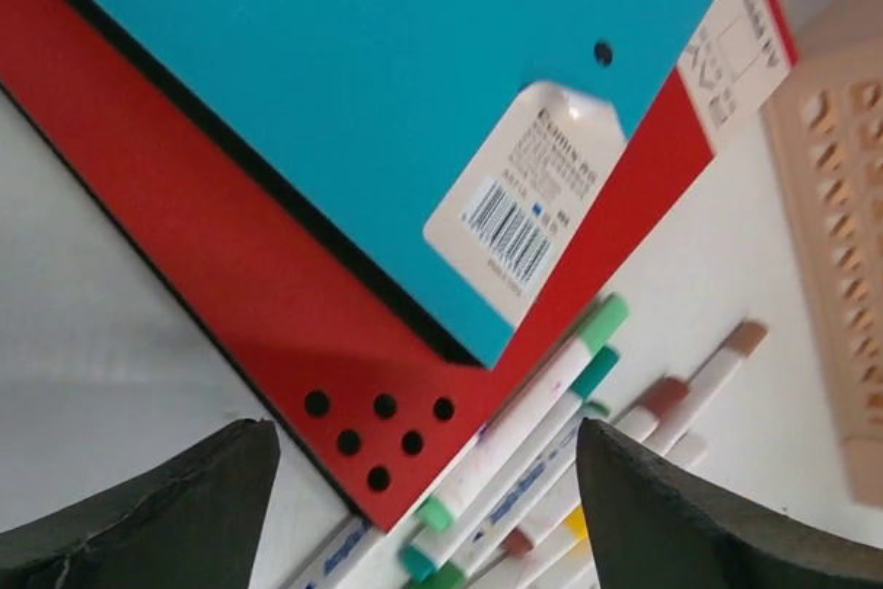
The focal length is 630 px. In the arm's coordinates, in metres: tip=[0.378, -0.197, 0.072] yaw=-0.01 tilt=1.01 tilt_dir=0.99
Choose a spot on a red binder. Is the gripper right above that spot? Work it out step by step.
Red binder: at (322, 349)
Where the gripper would land: (339, 413)
Gap right in the image ≈ -0.004 m
Gap up in the image ≈ 0.018 m
Image right, in the arm's axes = (cos(yaw), sin(yaw)) = (cos(-0.01), sin(-0.01)) = (1.000, -0.010)
Image up, in the arm's axes = (-sin(yaw), cos(yaw)) = (0.010, 1.000)
Move = gap right * image right + gap up * image up = -0.004 * (1.000, -0.010) + 0.018 * (0.010, 1.000) = (-0.004, 0.018) m
Target = tip + move = (0.378, -0.197) + (-0.004, 0.018) = (0.374, -0.179) m
Length of the move = sqrt((-0.004)^2 + 0.018^2) = 0.018 m
Lined up (within 0.02 m)? 0.018 < 0.02, so yes
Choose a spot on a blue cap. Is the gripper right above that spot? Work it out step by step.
Blue cap: at (606, 357)
Where the gripper would land: (339, 413)
Gap right in the image ≈ 0.128 m
Gap up in the image ≈ 0.008 m
Image right, in the arm's axes = (cos(yaw), sin(yaw)) = (cos(-0.01), sin(-0.01)) = (1.000, -0.010)
Image up, in the arm's axes = (-sin(yaw), cos(yaw)) = (0.010, 1.000)
Move = gap right * image right + gap up * image up = 0.128 * (1.000, -0.010) + 0.008 * (0.010, 1.000) = (0.128, 0.007) m
Target = tip + move = (0.378, -0.197) + (0.128, 0.007) = (0.506, -0.190) m
Length of the move = sqrt(0.128^2 + 0.007^2) = 0.128 m
Lined up (within 0.02 m)? 0.128 >= 0.02, so no
